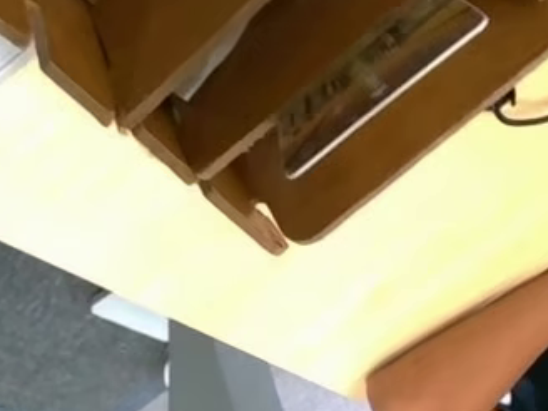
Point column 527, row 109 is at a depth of 16.0 inches.
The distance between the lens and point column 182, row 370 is 51.7 inches.
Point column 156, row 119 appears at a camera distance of 7.5 inches.
